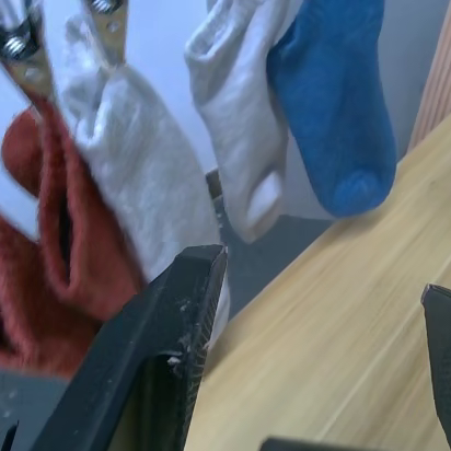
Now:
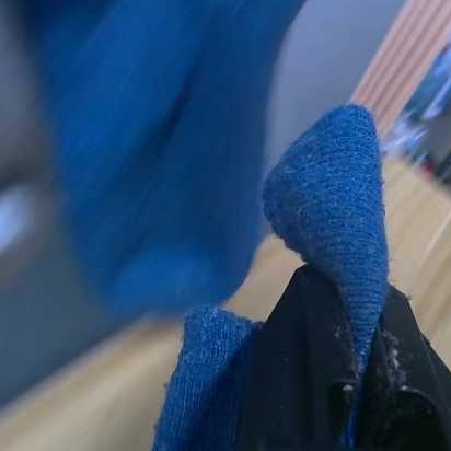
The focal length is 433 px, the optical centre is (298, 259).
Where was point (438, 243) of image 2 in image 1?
out of view
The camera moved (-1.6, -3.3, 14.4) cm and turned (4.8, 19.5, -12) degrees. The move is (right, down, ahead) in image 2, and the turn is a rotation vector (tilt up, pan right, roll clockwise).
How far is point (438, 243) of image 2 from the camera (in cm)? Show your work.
Match in image 1: out of view, so can't triangulate
Depth ≈ 38.8 cm
